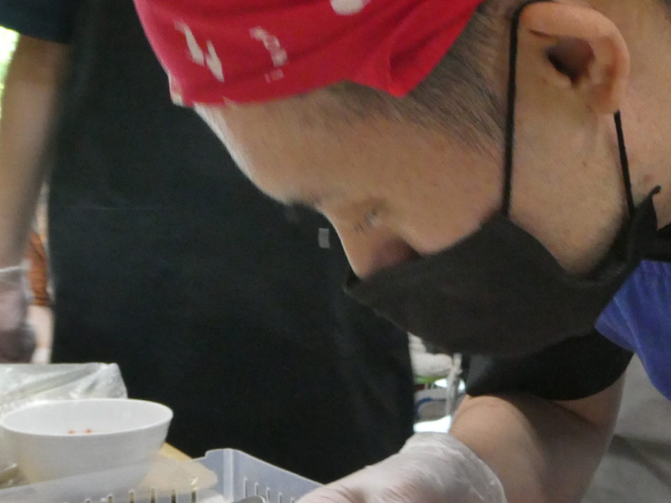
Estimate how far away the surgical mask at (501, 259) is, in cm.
55.0
